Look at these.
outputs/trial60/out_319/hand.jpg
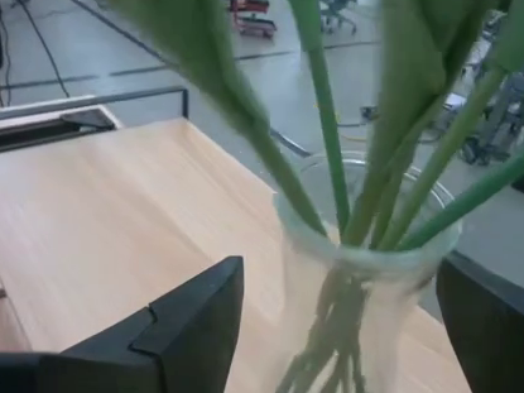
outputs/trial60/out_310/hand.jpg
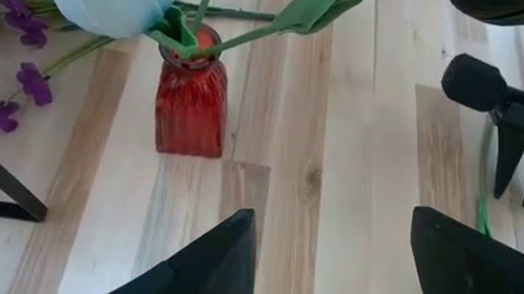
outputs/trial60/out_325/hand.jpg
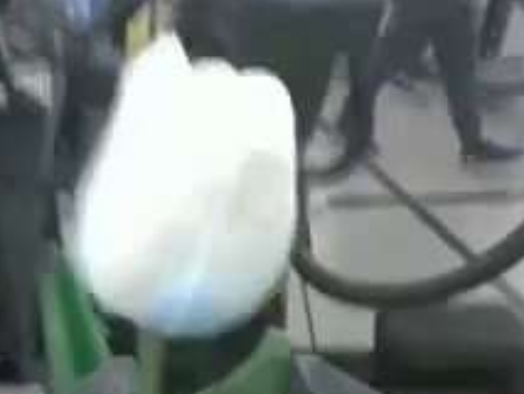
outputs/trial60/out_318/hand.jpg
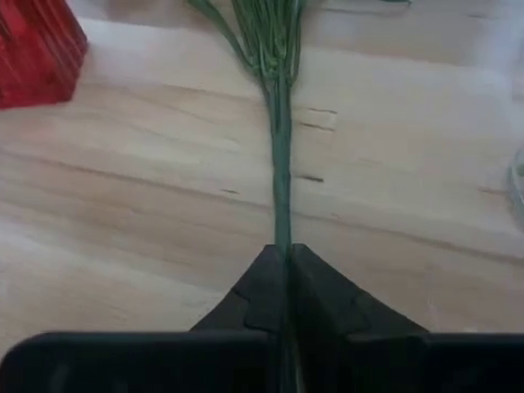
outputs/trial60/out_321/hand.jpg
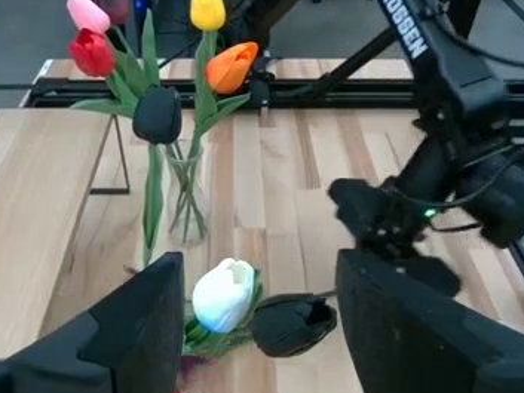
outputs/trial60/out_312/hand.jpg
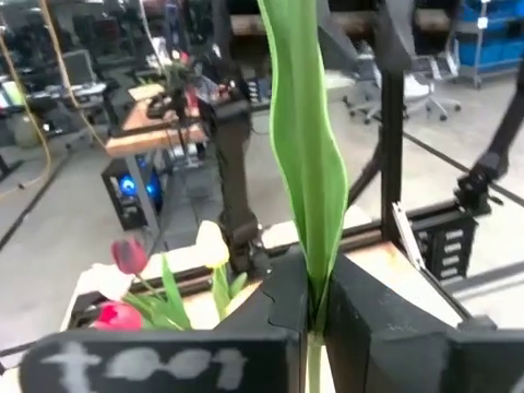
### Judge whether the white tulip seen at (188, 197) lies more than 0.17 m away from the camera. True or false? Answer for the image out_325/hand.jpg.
false

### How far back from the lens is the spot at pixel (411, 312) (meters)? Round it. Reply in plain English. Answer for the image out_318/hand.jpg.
Somewhere near 0.1 m.

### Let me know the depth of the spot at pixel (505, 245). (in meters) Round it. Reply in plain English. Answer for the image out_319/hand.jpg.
It's roughly 1.9 m from the lens.

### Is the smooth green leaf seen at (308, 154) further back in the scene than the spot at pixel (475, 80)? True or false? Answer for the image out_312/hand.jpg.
false

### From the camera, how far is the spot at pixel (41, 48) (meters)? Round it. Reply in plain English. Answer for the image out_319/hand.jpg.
Somewhere near 3.2 m.

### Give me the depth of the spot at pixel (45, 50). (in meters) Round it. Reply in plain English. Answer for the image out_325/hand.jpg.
It's about 0.5 m away.

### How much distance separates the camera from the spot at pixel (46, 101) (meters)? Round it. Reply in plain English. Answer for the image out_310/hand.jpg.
The depth is 0.4 m.

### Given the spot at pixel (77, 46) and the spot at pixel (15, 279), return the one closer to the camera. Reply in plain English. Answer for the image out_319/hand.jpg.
The spot at pixel (15, 279), I think.

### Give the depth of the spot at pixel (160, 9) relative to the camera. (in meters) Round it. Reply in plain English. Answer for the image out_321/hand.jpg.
Roughly 2.9 m from the viewpoint.

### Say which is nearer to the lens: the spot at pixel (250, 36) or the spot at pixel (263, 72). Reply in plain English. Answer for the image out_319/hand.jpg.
That's the spot at pixel (263, 72).

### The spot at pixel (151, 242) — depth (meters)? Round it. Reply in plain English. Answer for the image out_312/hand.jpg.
That's 2.5 m.

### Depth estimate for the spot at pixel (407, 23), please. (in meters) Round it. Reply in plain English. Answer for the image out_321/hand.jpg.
Somewhere near 0.5 m.

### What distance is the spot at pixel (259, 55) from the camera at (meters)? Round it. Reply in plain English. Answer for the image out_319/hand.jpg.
3.7 m, roughly.

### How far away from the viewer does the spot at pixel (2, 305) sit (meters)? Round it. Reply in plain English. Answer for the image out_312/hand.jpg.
About 2.2 m from the camera.

